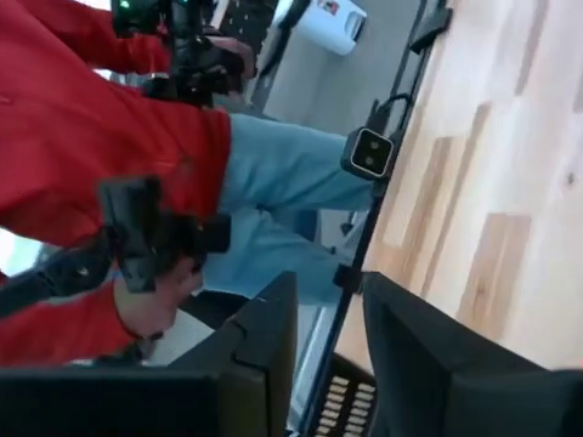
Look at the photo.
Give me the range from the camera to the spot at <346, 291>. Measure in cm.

43.2 cm

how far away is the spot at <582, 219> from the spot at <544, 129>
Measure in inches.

3.1 in

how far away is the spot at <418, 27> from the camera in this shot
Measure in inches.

18.9 in

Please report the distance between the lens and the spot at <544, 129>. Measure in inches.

11.0 in

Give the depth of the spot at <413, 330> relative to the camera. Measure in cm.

7.0 cm

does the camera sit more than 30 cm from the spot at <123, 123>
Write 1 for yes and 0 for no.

1

